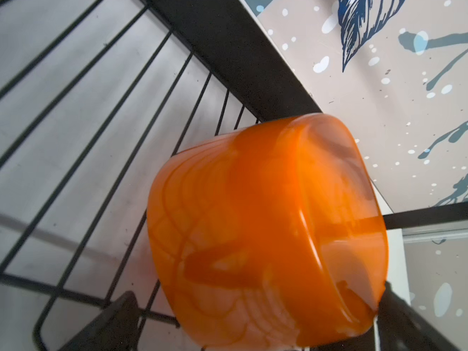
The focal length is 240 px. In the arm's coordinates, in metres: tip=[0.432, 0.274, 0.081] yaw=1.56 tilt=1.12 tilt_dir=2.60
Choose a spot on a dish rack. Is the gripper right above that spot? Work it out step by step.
Dish rack: pixel (91, 63)
Spot straight below the gripper: (173, 296)
Error right in the image ≈ -0.068 m
Error up in the image ≈ 0.111 m
Image right, in the arm's axes = (cos(yaw), sin(yaw)) = (cos(1.56), sin(1.56)) = (0.011, 1.000)
Image up, in the arm's axes = (-sin(yaw), cos(yaw)) = (-1.000, 0.011)
Move = error right · image right + error up · image up = -0.068 · (0.011, 1.000) + 0.111 · (-1.000, 0.011) = (-0.112, -0.067) m
New position = tip + move = (0.432, 0.274) + (-0.112, -0.067) = (0.320, 0.207) m
Distance to move = √((-0.112)² + (-0.067)²) = 0.131 m
Lined up (within 0.02 m)? 0.131 ≥ 0.02, so no
